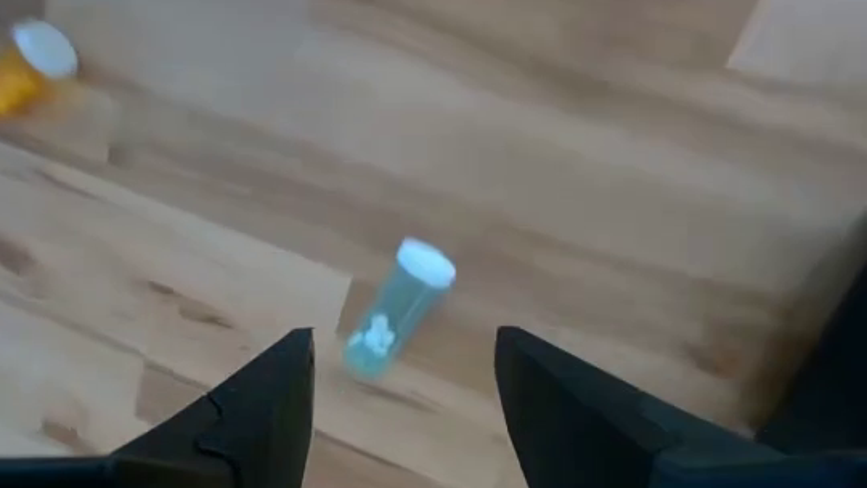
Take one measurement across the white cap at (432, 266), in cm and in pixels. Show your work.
Actual size ≈ 2.9 cm
Endpoints: (400, 248), (453, 279)
Size in pixels = √((453 − 400)² + (279 − 248)²) = 61 px
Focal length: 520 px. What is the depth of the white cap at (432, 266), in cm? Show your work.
Depth = focal length × actual size / size in pixels = 520 × 2.9 / 61 = 24.7 cm
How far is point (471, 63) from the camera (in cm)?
22.2
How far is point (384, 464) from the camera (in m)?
0.278
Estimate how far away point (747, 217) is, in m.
0.209
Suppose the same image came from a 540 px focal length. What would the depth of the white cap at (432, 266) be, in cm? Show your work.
Depth = focal length × actual size / size in pixels = 540 × 2.9 / 61 = 25.7 cm
